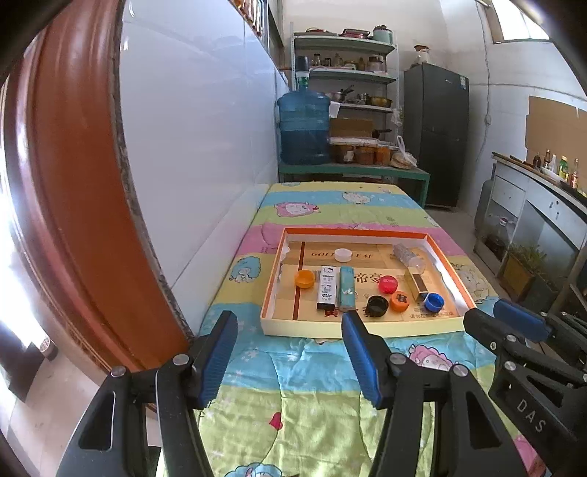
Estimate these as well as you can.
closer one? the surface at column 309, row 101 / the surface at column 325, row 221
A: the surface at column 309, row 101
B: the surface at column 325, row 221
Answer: B
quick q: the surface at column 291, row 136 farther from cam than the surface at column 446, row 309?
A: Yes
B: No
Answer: A
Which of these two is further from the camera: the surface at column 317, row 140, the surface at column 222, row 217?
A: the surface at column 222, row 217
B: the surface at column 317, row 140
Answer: B
